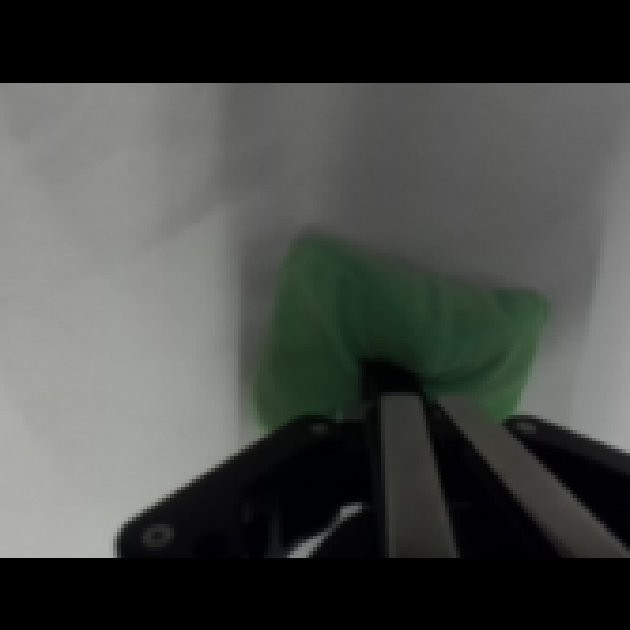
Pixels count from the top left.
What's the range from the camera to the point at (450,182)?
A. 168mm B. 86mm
A. 168mm
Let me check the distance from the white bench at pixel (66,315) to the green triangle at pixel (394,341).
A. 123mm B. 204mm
A. 123mm
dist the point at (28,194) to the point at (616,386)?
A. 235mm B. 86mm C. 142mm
A. 235mm
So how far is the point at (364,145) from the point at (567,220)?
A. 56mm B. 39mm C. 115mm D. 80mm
D. 80mm
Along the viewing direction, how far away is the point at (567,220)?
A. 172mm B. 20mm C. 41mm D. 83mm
A. 172mm
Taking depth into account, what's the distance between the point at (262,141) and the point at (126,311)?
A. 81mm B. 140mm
A. 81mm
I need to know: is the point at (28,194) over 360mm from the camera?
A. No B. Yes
A. No
